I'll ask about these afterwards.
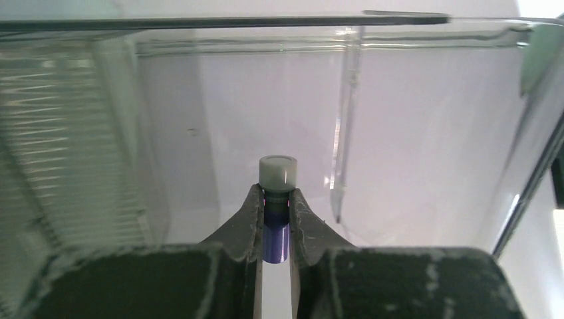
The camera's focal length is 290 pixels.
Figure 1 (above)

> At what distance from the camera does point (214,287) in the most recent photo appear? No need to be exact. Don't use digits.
three centimetres
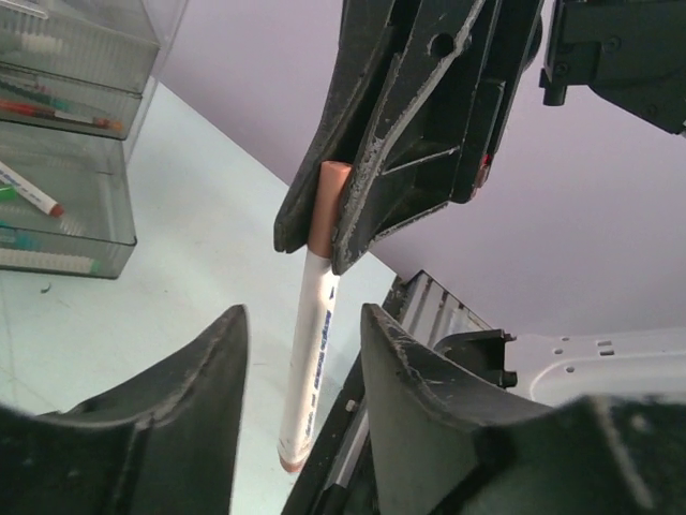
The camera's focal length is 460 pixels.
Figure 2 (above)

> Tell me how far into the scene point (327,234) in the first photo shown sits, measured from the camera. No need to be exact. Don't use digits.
nine centimetres
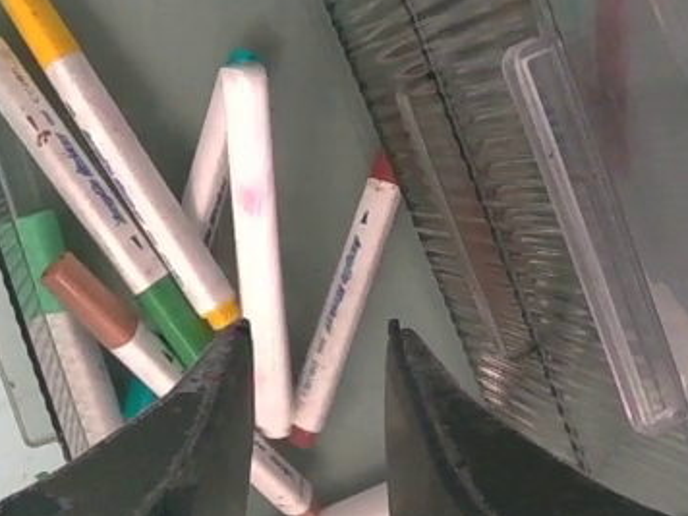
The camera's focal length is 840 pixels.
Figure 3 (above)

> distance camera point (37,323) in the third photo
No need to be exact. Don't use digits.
twenty-six centimetres
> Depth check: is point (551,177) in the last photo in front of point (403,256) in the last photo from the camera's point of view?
yes
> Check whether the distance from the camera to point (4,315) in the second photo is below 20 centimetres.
no
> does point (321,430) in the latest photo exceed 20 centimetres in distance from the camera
yes
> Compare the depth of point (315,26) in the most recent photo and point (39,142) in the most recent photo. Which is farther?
point (315,26) in the most recent photo
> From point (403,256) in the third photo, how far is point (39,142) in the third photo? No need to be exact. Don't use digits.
thirteen centimetres
